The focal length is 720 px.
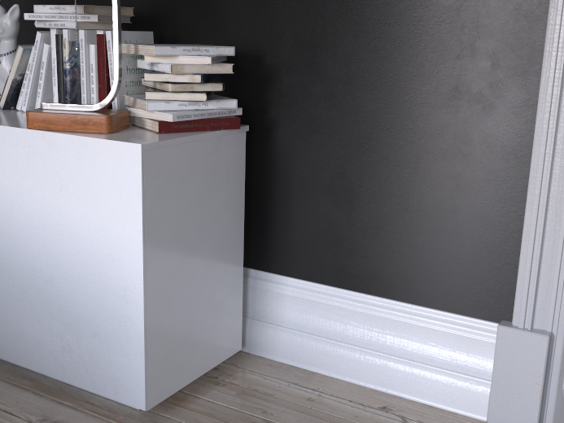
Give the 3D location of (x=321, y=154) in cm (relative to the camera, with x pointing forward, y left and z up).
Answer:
(249, -14, 20)

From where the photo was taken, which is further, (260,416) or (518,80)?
(260,416)

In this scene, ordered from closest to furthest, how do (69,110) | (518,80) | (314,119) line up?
(518,80), (69,110), (314,119)

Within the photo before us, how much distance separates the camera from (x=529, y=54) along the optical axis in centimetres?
210

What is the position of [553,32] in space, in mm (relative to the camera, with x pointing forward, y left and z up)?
(2031, -759, 500)

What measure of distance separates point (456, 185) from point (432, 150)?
13 centimetres

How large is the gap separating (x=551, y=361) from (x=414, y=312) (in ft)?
1.47

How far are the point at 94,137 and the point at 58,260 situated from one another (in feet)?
1.47

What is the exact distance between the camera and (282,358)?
2701 millimetres

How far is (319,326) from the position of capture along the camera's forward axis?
8.57 ft

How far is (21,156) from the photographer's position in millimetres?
2296

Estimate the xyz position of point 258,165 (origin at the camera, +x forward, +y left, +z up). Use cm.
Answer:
(263, 9, 17)

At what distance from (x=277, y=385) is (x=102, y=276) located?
74 centimetres

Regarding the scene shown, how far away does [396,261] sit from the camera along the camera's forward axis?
2.43m

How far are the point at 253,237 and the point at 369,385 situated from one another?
2.24 ft

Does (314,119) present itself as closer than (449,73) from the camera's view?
No

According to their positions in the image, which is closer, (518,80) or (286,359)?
(518,80)

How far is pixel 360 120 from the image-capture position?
2399 millimetres

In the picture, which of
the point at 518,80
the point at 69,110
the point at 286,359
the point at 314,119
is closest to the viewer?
the point at 518,80

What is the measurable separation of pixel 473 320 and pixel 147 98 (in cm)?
127

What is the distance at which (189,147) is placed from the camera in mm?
2235

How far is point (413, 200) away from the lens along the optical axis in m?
2.36

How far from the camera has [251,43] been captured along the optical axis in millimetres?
2548
